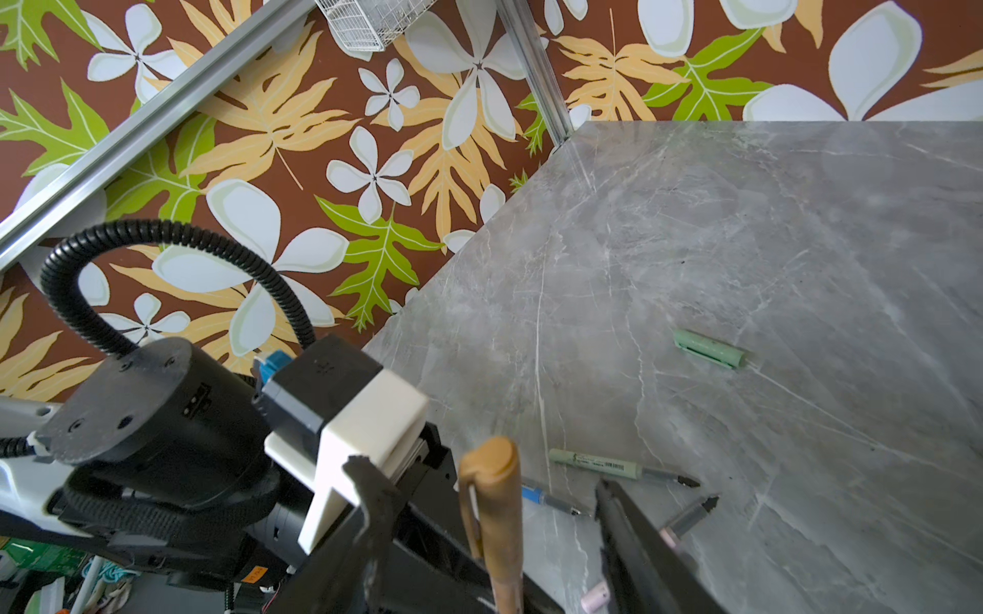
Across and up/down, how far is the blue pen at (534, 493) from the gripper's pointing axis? It's 4.2 centimetres right and 19.6 centimetres down in the gripper's frame.
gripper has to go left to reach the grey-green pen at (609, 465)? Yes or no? no
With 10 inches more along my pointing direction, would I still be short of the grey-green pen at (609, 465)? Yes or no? no
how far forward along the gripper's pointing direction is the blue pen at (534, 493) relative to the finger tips About 14.6 centimetres along the axis.
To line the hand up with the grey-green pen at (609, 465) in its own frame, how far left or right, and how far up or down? It's 10.3 centimetres right and 15.8 centimetres down.
